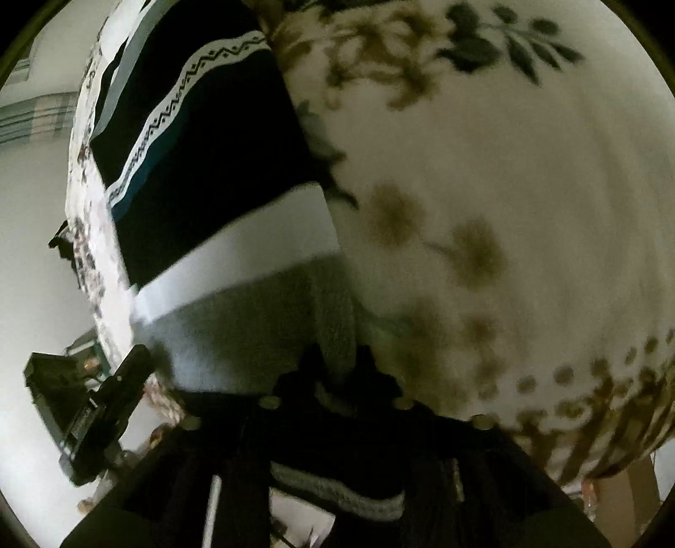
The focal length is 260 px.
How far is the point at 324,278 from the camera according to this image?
4.81 inches

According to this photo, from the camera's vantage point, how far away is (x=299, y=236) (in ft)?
0.395

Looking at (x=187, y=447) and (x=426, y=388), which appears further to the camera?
(x=426, y=388)

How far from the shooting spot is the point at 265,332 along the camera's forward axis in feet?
0.464

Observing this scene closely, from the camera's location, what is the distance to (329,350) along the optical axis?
0.127 meters

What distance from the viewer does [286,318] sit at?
13.4 centimetres

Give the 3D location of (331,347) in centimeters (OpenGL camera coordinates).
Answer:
(-0.1, -3.1, -12.7)

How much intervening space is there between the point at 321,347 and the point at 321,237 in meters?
0.055

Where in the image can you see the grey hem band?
(236,337)

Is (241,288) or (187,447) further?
(241,288)

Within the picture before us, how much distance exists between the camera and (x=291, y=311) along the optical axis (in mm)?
132

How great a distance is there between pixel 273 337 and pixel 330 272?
5.1cm

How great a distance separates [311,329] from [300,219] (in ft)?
0.178

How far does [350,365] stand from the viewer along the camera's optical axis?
0.126m

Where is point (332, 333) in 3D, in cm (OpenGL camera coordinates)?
(-0.1, -2.3, -12.6)

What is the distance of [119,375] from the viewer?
0.156m

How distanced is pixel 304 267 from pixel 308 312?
0.022m
